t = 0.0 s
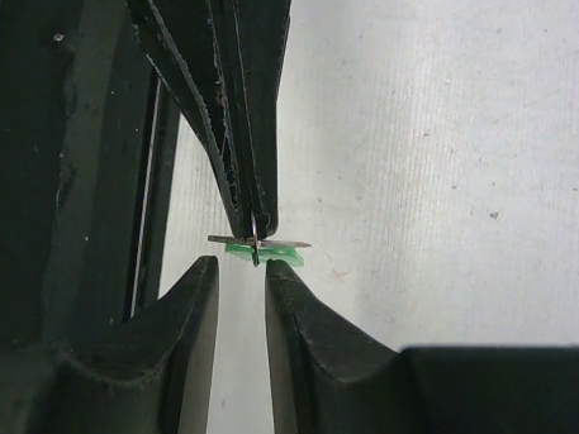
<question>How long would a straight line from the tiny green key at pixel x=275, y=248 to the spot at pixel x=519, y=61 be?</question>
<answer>approximately 26.8 cm</answer>
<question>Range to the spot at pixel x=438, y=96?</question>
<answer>approximately 34.2 cm</answer>
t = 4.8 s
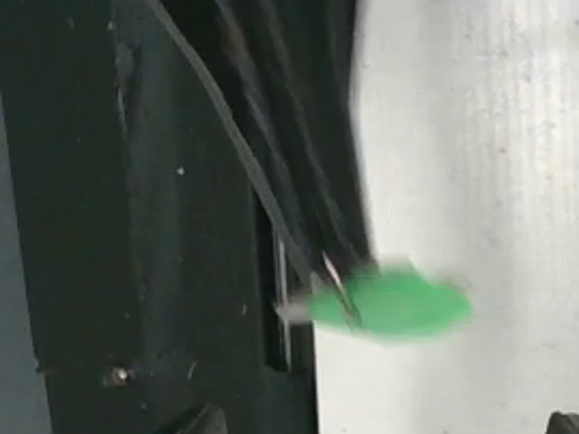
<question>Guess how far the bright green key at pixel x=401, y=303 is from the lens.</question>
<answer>approximately 14.1 cm</answer>
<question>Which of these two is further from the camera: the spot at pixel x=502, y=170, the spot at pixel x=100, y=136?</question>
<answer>the spot at pixel x=100, y=136</answer>
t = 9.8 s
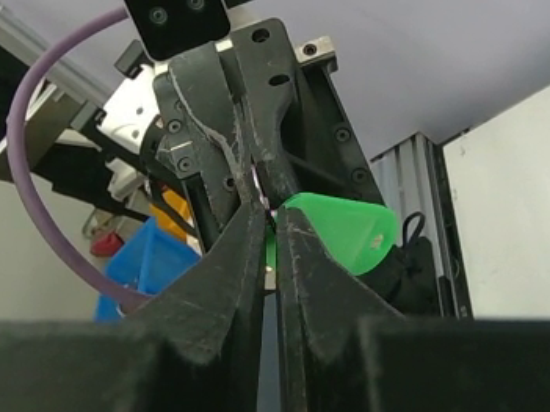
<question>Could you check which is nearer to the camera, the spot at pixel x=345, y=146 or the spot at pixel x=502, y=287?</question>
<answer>the spot at pixel x=345, y=146</answer>
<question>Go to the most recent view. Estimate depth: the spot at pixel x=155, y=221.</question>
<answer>approximately 113.5 cm</answer>
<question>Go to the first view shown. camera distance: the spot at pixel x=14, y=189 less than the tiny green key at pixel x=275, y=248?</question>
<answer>no</answer>
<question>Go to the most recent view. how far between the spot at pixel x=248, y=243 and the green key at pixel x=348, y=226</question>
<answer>approximately 9.7 cm</answer>
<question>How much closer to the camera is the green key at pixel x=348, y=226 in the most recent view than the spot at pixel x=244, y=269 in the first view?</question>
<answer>14.3 cm</answer>
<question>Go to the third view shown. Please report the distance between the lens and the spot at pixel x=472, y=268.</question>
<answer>approximately 69.8 cm</answer>
